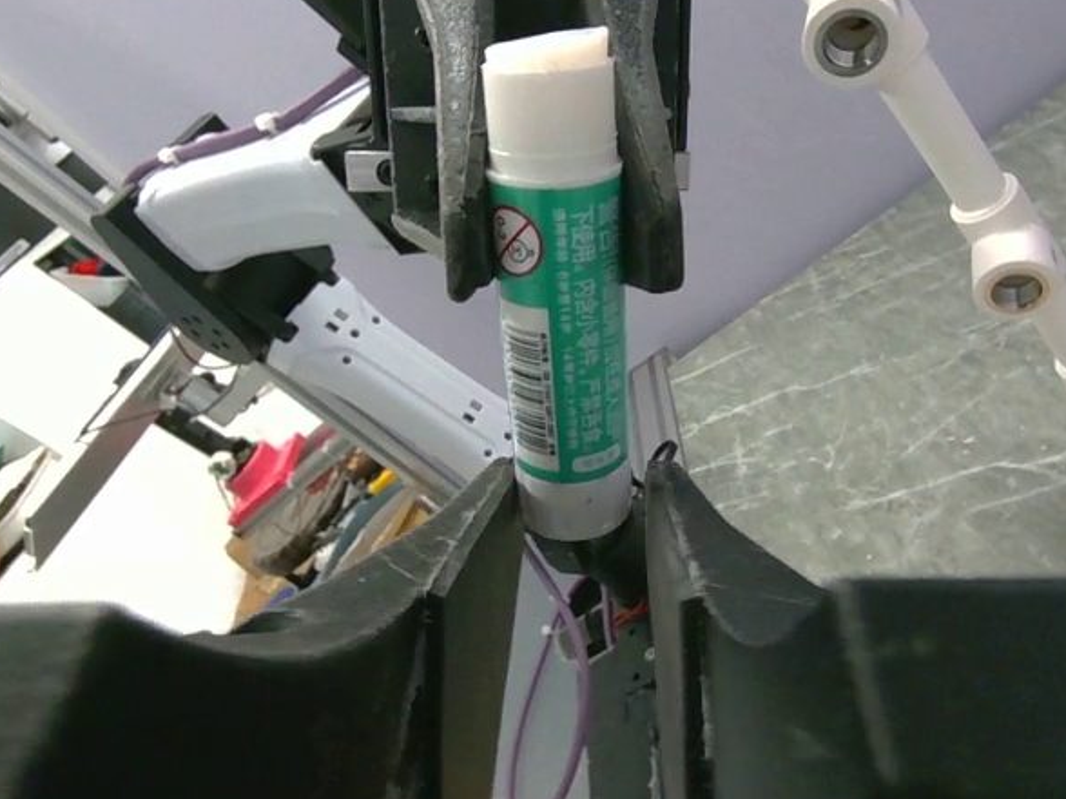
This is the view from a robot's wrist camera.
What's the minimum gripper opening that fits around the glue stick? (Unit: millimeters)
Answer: 16 millimeters
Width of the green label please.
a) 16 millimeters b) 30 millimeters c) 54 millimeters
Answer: a) 16 millimeters
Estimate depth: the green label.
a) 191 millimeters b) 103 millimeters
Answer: b) 103 millimeters
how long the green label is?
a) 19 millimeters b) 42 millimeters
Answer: b) 42 millimeters
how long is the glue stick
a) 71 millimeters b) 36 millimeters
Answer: a) 71 millimeters
